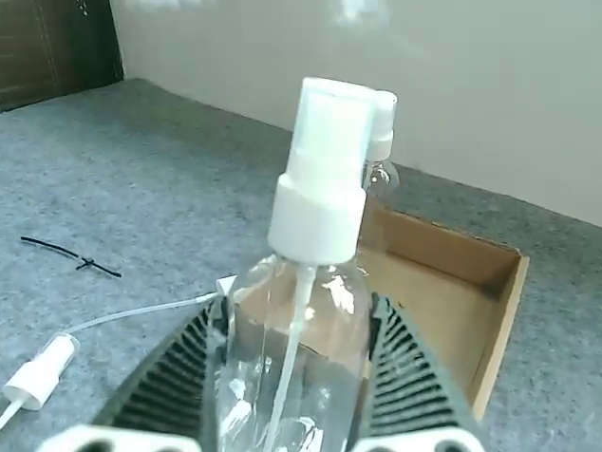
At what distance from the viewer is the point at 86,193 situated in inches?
17.23

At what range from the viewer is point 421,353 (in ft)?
0.317

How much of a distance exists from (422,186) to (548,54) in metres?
0.166

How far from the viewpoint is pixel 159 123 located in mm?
582

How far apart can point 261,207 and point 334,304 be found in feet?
1.054

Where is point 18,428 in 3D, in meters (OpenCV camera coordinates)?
(-0.155, 0.111, 0.237)

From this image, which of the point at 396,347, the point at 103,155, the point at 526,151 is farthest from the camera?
the point at 103,155

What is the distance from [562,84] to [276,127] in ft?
1.104

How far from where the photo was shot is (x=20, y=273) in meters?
0.341

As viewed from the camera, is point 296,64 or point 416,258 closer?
point 416,258

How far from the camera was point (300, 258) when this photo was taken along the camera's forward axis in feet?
0.338

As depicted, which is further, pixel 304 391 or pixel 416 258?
pixel 416 258

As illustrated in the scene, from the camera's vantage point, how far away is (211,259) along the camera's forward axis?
0.358 metres

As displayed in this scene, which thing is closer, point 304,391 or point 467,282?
point 304,391

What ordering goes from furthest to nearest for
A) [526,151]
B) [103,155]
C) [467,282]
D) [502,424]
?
[103,155] > [526,151] > [467,282] > [502,424]

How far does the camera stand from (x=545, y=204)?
432mm

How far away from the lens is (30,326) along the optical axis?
298 millimetres

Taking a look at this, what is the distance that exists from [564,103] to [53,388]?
454 mm

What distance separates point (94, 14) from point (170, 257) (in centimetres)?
49.8

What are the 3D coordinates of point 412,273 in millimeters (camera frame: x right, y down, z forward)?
(91, 38, 347)

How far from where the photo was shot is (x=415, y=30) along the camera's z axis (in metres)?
0.429

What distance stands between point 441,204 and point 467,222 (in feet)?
0.118

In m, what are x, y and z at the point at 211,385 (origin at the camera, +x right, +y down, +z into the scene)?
(-0.019, 0.034, 0.093)
